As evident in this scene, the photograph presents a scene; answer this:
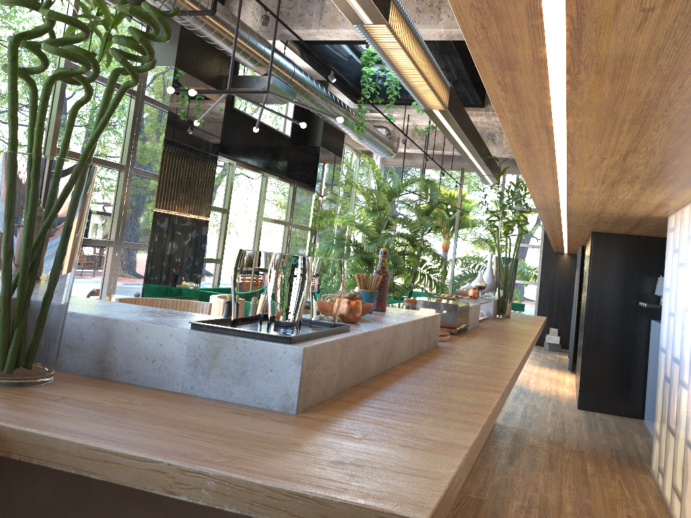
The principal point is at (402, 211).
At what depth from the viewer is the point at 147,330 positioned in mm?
1488

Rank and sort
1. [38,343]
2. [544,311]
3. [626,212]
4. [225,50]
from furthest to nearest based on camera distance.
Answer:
[544,311] > [225,50] > [626,212] > [38,343]

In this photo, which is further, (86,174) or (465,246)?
(465,246)

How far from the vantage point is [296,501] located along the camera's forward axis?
3.03 ft

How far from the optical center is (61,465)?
3.42ft

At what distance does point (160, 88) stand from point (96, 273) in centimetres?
207

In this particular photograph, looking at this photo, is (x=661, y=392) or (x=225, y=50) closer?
(x=661, y=392)

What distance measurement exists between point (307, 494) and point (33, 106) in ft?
3.88

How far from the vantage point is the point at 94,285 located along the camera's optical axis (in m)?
6.20

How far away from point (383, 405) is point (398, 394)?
152 mm

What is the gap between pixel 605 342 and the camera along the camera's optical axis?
267 inches

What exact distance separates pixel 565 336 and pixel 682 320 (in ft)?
29.9

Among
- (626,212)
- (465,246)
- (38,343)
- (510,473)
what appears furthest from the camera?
(465,246)

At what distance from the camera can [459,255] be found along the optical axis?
1373cm

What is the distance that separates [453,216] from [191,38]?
8250 millimetres

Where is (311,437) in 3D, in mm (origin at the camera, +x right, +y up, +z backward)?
(-182, -453, -1199)

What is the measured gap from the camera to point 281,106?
9.59 meters

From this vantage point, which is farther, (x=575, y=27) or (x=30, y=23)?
(x=30, y=23)

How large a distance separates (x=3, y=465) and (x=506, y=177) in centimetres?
1265

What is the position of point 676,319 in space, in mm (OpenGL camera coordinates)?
(1905, -753, -4165)

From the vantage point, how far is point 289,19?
22.9 ft

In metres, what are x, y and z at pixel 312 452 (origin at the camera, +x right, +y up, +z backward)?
(-0.17, -0.45, -1.11)

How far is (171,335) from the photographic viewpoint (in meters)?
1.47
